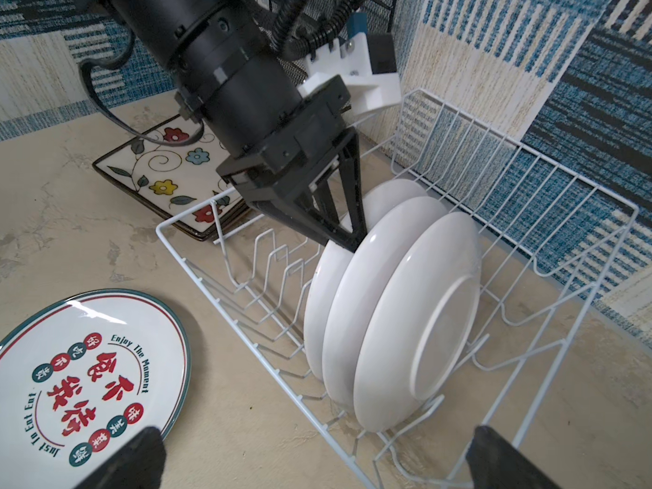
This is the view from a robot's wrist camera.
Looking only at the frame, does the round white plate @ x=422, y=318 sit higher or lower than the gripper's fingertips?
higher

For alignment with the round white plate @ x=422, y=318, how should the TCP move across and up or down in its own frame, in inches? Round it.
right 3, down 2

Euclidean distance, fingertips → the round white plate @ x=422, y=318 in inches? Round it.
6

